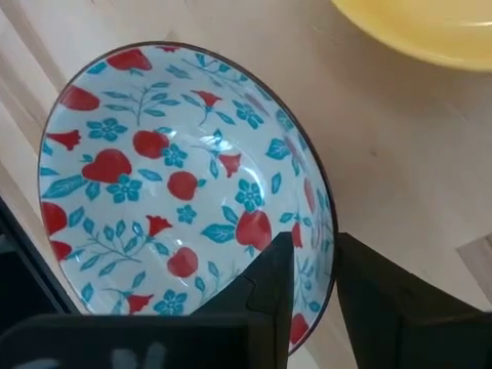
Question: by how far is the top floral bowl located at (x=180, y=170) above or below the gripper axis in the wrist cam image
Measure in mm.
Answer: up by 9

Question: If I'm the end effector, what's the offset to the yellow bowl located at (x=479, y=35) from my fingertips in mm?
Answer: right by 56, then up by 65, then forward by 26

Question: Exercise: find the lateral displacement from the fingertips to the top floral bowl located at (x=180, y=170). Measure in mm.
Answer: left by 57

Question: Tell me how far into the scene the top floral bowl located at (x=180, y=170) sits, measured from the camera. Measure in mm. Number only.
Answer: 153

